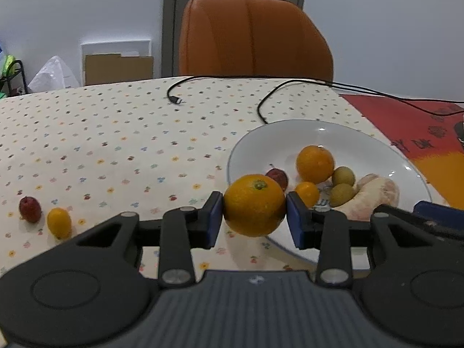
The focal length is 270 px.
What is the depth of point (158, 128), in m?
0.339
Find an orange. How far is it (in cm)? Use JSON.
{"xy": [253, 209], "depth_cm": 13.3}
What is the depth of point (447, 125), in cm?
50.1
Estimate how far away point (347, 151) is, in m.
0.314
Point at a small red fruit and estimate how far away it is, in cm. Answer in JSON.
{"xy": [30, 209], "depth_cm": 17.3}
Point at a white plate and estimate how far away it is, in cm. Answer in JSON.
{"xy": [276, 142], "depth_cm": 30.0}
